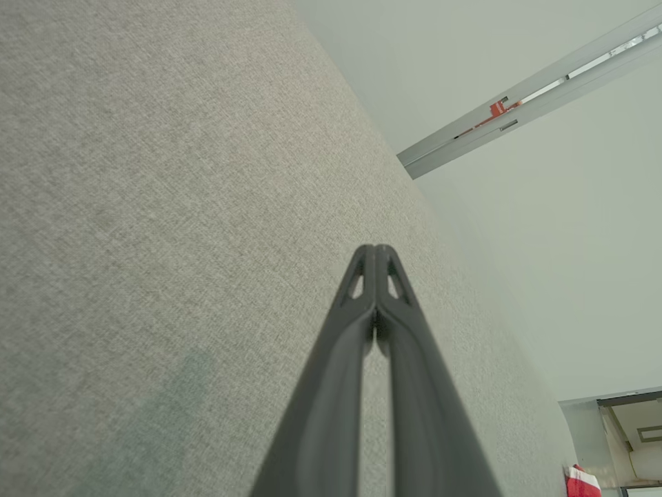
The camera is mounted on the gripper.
* **camera depth of the spot at (66,141):** 143 mm
* **distance between the spot at (161,169) and the spot at (179,326):** 75 mm
* **camera-nearest of the spot at (161,169) and the spot at (68,161):** the spot at (68,161)
* **sensor-to-spot at (112,453) distance:** 126 mm
* **closest between the spot at (368,212) and the spot at (179,326):** the spot at (179,326)
* **the spot at (614,115) range from camera:** 539 mm
